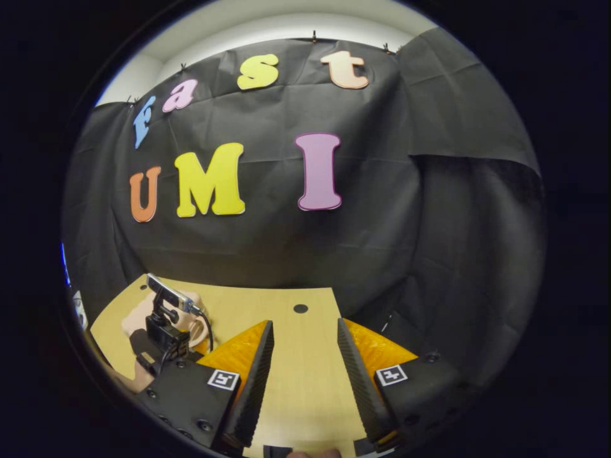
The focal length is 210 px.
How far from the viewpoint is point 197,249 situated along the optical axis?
0.843 m

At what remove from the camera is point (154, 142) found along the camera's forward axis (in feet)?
2.383

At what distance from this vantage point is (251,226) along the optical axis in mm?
828

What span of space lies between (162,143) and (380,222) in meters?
1.076

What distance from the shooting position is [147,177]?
0.761 m

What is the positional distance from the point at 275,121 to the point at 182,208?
0.562 m

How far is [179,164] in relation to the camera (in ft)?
2.450

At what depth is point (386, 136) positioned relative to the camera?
2.524 feet

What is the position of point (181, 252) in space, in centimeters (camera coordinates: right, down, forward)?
(-58.4, 11.4, 85.3)

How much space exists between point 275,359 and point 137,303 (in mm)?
674

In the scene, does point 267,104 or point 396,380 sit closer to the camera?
point 396,380

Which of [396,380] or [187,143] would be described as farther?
[187,143]

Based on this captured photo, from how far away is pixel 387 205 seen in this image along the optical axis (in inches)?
32.77

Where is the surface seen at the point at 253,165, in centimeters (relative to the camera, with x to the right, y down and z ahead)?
(-20.0, -29.0, 77.4)

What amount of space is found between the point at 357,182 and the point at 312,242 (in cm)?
33.1

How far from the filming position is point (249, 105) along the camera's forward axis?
71.6cm

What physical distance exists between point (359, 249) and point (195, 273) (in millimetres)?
772

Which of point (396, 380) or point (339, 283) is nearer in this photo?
point (396, 380)

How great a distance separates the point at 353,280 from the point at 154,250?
993mm

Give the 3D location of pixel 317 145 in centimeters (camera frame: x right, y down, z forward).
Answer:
(5.0, -36.8, 75.6)

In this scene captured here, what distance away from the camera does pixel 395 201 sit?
829 mm
